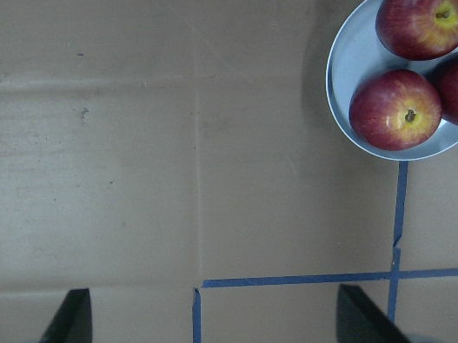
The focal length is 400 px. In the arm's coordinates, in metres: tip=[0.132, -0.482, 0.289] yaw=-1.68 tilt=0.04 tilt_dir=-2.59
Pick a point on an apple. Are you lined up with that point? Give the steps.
Apple: pixel (394, 107)
Where the gripper would land: (188, 169)
Gap right in the image ~ 0.190 m
Gap up in the image ~ 0.065 m
Image right, in the arm's axes = (cos(yaw), sin(yaw)) = (cos(-1.68), sin(-1.68)) = (-0.109, -0.994)
Image up, in the arm's axes = (-sin(yaw), cos(yaw)) = (0.994, -0.109)
Move = gap right * image right + gap up * image up = 0.190 * (-0.109, -0.994) + 0.065 * (0.994, -0.109) = (0.044, -0.196) m
New position = tip + move = (0.132, -0.482) + (0.044, -0.196) = (0.176, -0.678) m
Distance to move = sqrt(0.044**2 + (-0.196)**2) = 0.201 m
Lined up (within 0.02 m)? 0.201 >= 0.02, so no
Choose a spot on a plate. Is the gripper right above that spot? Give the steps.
Plate: pixel (358, 56)
Where the gripper would land: (188, 169)
Gap right in the image ~ 0.182 m
Gap up in the image ~ 0.118 m
Image right, in the arm's axes = (cos(yaw), sin(yaw)) = (cos(-1.68), sin(-1.68)) = (-0.109, -0.994)
Image up, in the arm's axes = (-sin(yaw), cos(yaw)) = (0.994, -0.109)
Move = gap right * image right + gap up * image up = 0.182 * (-0.109, -0.994) + 0.118 * (0.994, -0.109) = (0.097, -0.194) m
New position = tip + move = (0.132, -0.482) + (0.097, -0.194) = (0.229, -0.676) m
Distance to move = sqrt(0.097**2 + (-0.194)**2) = 0.217 m
Lined up (within 0.02 m)? 0.217 >= 0.02, so no
